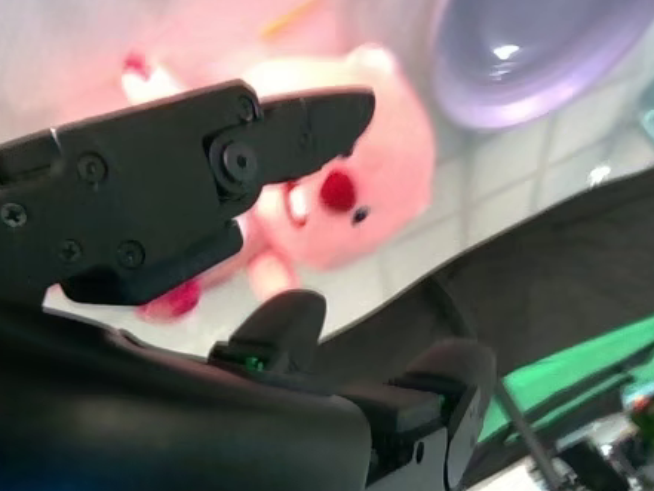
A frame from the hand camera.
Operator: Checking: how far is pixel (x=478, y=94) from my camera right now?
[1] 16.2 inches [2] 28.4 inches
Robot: [1]
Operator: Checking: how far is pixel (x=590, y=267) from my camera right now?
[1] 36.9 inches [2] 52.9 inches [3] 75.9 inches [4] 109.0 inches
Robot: [1]
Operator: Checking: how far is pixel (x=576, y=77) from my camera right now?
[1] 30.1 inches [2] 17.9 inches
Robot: [2]
